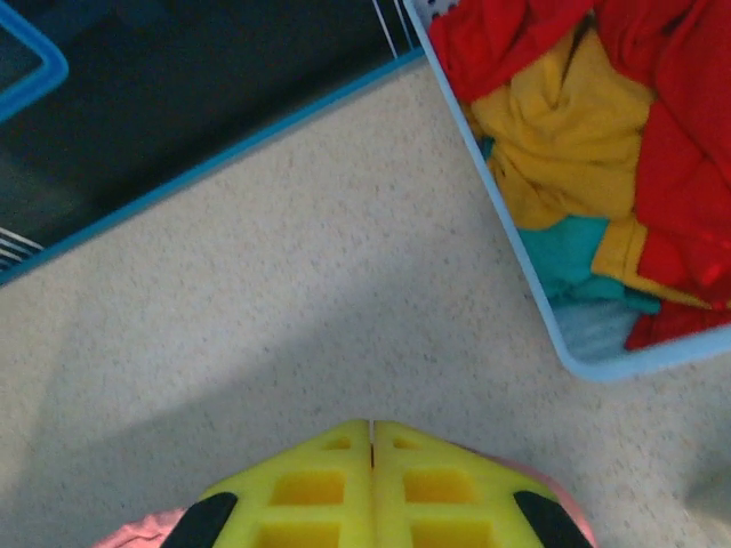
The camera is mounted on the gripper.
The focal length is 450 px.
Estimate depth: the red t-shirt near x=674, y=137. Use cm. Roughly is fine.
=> Approx. 25 cm
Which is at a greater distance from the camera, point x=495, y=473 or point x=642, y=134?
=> Point x=642, y=134
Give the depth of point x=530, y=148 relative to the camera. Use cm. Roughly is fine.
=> Approx. 28 cm
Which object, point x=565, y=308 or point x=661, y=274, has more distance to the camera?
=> Point x=565, y=308
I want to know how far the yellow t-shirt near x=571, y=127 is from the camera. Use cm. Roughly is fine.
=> Approx. 27 cm
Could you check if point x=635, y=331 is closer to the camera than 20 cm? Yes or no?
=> No
